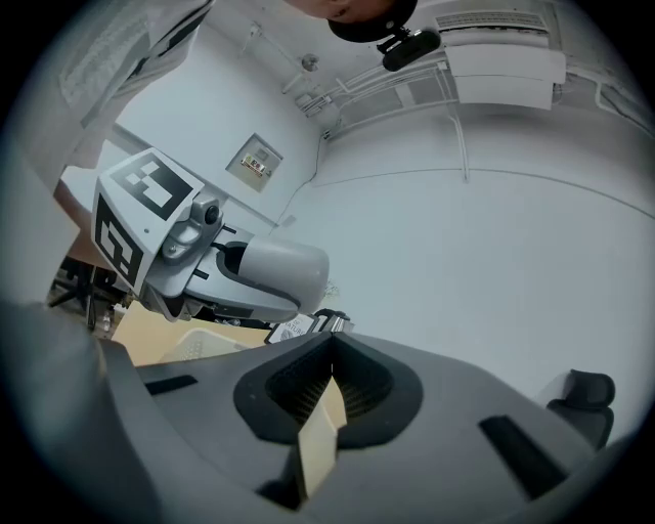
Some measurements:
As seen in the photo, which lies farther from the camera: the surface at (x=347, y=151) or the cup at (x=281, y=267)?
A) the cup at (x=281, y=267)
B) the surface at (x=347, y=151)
B)
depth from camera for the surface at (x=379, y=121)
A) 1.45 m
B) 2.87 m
A)
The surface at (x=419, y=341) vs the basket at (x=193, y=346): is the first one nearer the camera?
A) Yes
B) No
B)
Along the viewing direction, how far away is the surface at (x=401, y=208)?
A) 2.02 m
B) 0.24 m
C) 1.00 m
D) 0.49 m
C)
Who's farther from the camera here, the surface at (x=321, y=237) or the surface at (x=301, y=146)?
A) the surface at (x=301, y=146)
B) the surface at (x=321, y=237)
A)
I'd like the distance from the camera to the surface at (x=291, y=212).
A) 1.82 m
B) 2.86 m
A)
